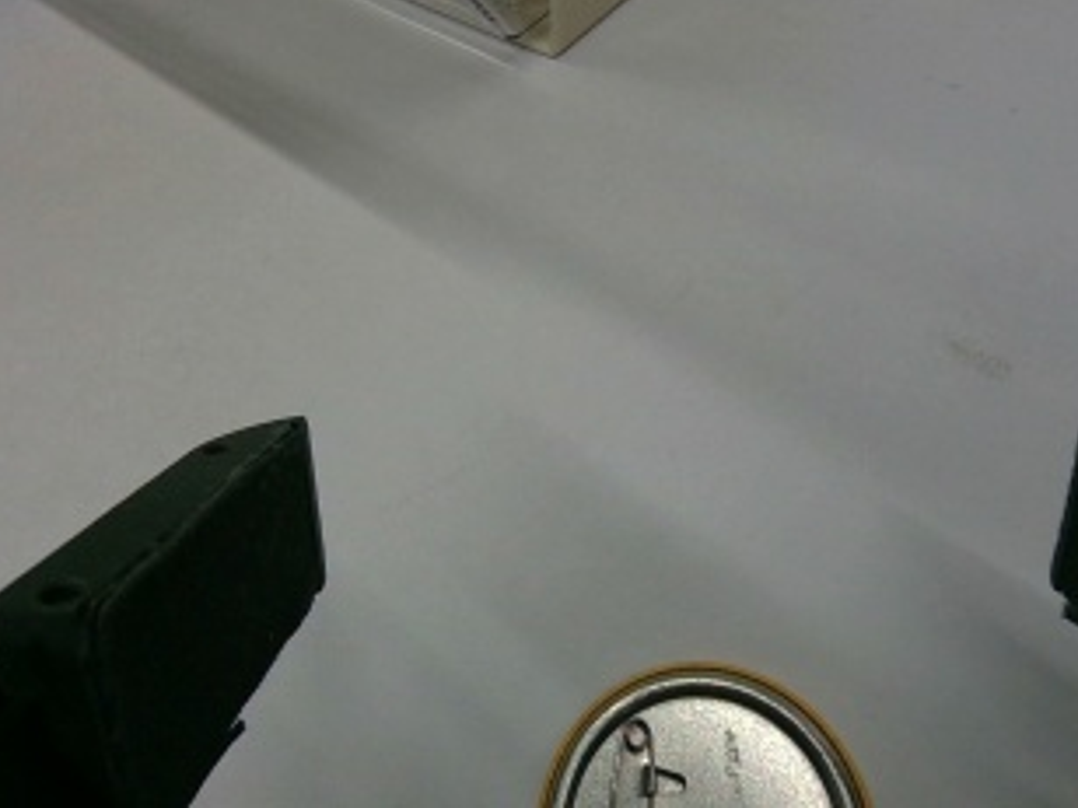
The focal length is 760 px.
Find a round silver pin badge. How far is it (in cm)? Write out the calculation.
Position in the image: (708, 750)
Opposite edges: (568, 736), (834, 736)
Size in pixels = 834 - 568 = 266 px
Physical size ≈ 3.7 cm
Depth = focal length * physical size / size in pixels = 760 * 3.7 / 266 = 10.6 cm
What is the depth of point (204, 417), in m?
0.148
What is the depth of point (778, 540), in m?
0.121
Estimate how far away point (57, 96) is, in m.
0.216
